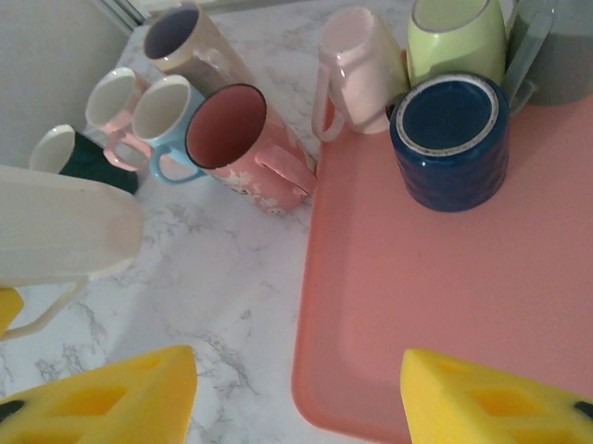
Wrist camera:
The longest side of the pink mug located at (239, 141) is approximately 14 cm.
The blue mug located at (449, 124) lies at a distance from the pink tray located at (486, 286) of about 13 cm.
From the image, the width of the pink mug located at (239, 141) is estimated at 8 cm.
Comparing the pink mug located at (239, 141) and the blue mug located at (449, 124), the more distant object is the pink mug.
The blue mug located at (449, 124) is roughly 8 cm across.
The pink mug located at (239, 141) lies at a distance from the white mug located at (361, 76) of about 14 cm.
